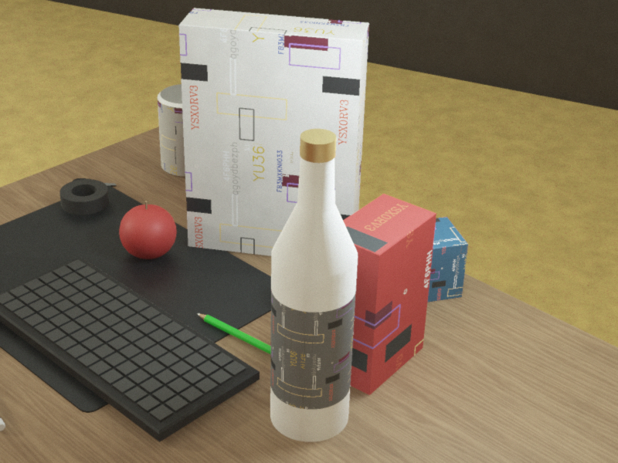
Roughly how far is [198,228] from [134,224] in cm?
8.3

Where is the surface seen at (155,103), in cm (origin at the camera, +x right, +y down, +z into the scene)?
(-55.4, -46.4, 376.9)

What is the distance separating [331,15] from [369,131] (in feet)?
2.410

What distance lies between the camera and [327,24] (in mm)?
1137

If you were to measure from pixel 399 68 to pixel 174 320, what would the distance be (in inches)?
122.76

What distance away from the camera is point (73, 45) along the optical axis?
423.4 cm

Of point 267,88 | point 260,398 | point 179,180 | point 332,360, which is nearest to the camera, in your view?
point 332,360

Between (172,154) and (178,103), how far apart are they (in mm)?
76

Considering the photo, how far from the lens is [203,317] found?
3.734 ft

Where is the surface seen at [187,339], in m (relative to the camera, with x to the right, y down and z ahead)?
(-0.126, 0.113, 1.084)

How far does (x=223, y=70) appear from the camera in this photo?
1144mm

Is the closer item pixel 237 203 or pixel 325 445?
pixel 325 445

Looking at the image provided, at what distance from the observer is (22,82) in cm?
390.1

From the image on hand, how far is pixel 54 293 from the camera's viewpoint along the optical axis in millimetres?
1150

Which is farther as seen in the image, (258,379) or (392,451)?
(258,379)

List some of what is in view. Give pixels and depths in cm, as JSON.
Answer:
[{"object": "bottle", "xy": [313, 304], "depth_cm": 90.3}, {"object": "box", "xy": [389, 287], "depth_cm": 99.7}]

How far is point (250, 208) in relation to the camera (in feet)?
4.029

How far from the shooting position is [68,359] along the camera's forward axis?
3.464ft
